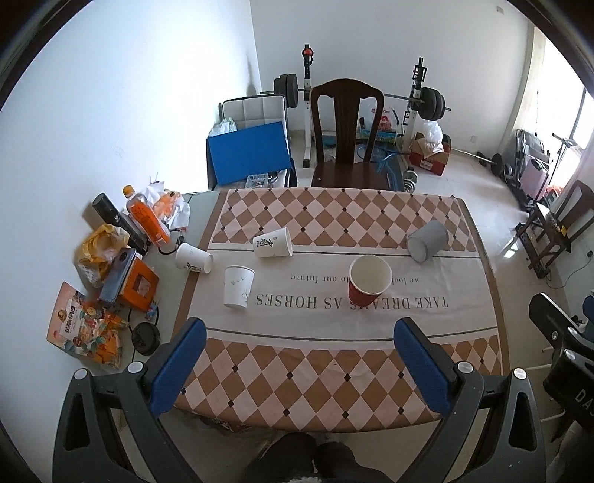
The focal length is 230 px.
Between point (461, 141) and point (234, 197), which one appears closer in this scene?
point (234, 197)

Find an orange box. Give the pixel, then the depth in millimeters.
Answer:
[137, 284], 484 millimeters

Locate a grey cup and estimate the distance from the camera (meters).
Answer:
(427, 240), 0.504 meters

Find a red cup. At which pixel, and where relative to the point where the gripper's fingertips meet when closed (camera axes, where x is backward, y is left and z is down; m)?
(369, 281), offset (-0.333, -0.151, 0.027)

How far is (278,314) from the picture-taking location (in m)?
0.51

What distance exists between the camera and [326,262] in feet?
1.90

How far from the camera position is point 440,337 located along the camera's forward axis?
44.1 centimetres

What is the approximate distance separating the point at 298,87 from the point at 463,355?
7.580ft

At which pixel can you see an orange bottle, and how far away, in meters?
(143,216), 0.525 meters

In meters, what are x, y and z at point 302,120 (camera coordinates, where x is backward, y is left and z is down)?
(-2.169, -0.042, -1.416)

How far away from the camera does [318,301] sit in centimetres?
52.1

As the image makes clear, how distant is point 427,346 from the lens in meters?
0.08

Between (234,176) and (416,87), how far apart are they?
175.8 centimetres

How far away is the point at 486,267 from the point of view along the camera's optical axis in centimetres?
52.8

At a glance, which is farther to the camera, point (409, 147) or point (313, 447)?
point (409, 147)

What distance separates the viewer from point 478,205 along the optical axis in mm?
1643

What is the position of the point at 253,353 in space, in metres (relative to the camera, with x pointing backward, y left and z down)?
(-0.459, 0.098, 0.223)

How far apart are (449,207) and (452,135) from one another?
220.2 cm

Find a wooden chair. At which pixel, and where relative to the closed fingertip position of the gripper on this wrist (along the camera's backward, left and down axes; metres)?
(347, 138), offset (-1.078, -0.290, -0.706)

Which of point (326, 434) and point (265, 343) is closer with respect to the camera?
point (265, 343)

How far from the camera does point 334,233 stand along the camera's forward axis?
24.78 inches

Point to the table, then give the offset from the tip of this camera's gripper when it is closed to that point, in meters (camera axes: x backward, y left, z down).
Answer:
(334, 394), offset (-0.270, -0.075, 0.258)

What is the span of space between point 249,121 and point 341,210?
0.98 meters
